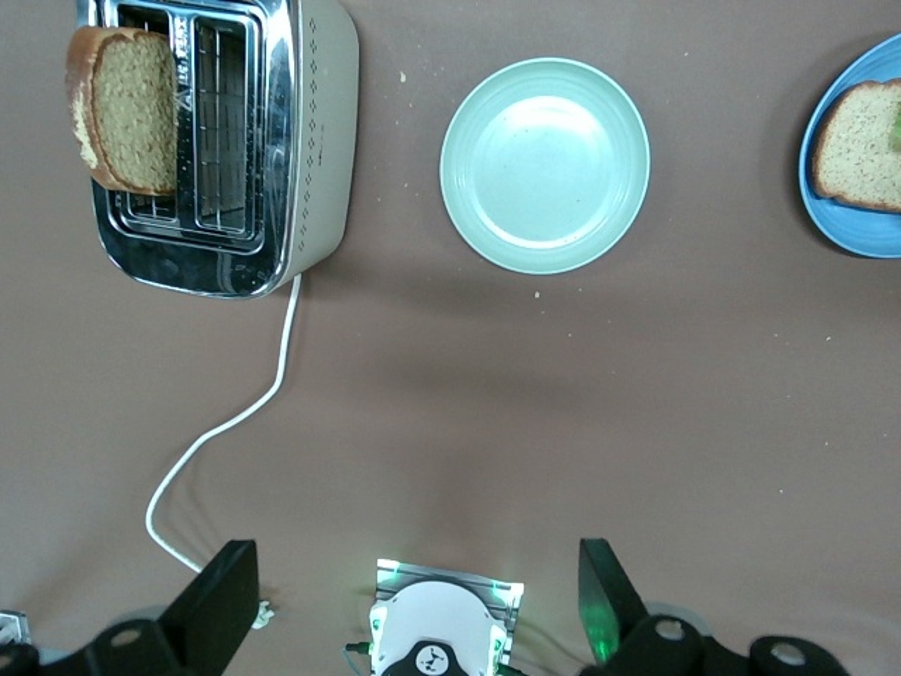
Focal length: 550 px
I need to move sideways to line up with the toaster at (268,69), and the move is 115 millimeters to the left.
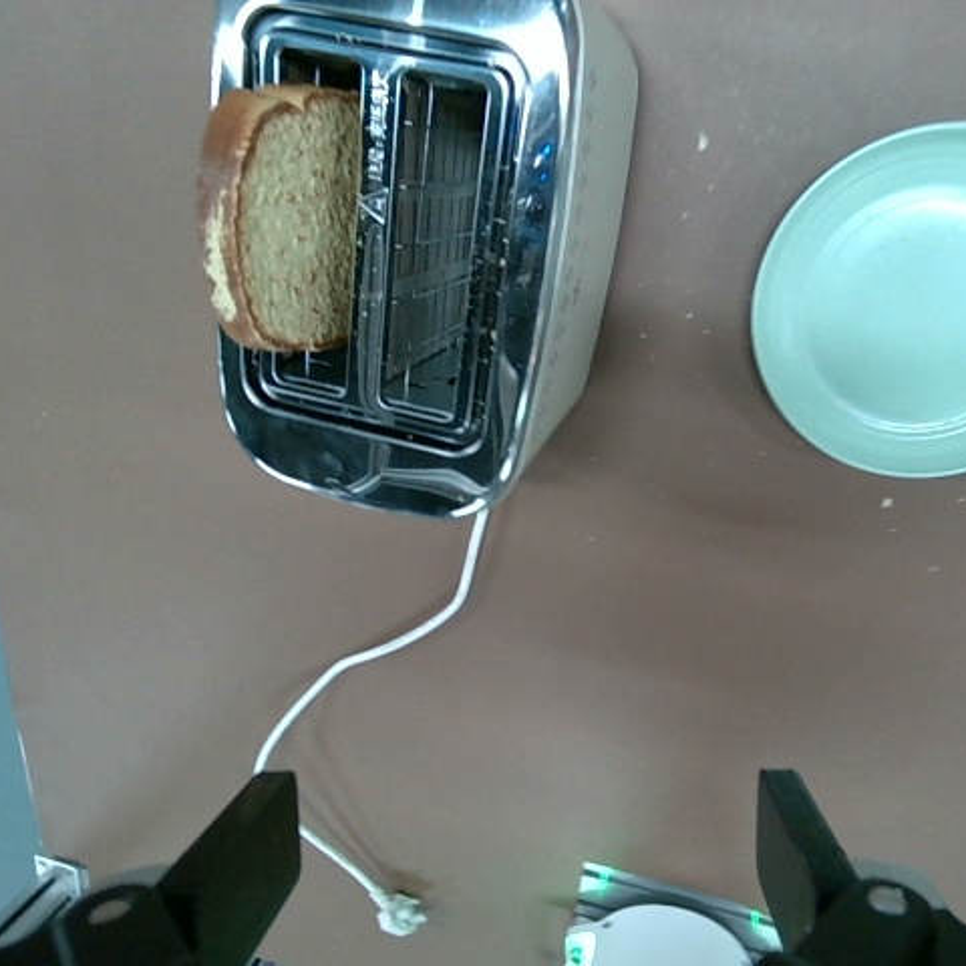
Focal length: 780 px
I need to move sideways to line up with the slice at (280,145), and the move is 103 millimeters to the left.
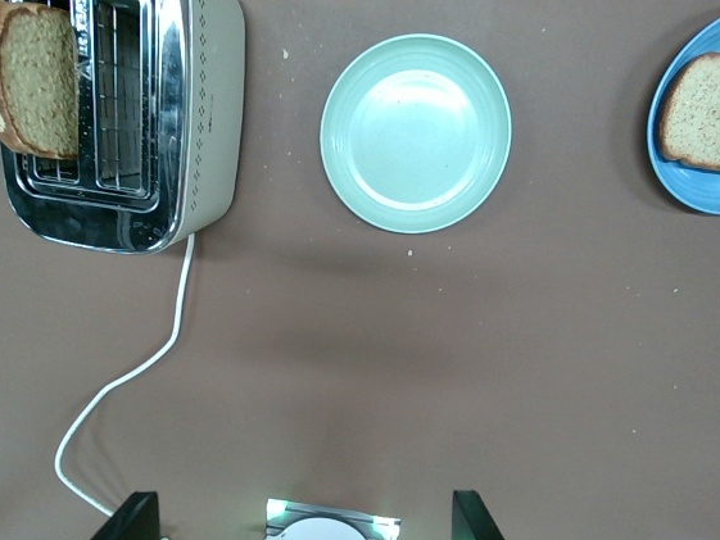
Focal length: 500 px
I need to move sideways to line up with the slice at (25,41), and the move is 210 millimeters to the left.
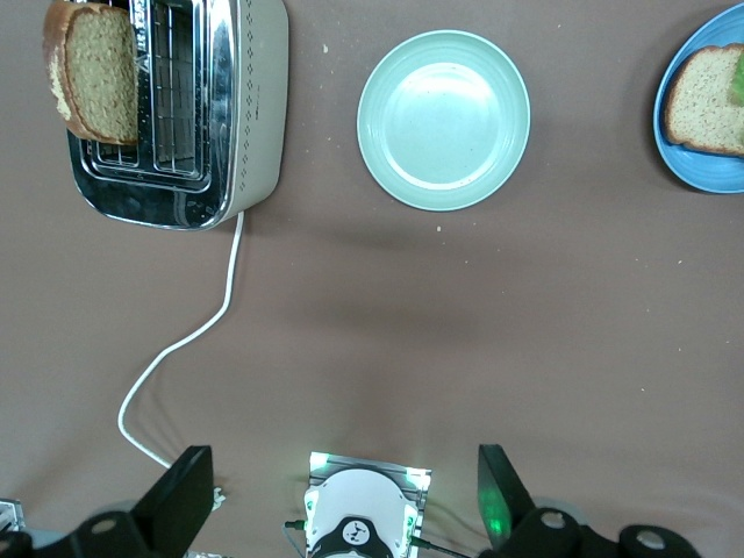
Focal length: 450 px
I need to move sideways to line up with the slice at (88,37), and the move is 211 millimeters to the left.
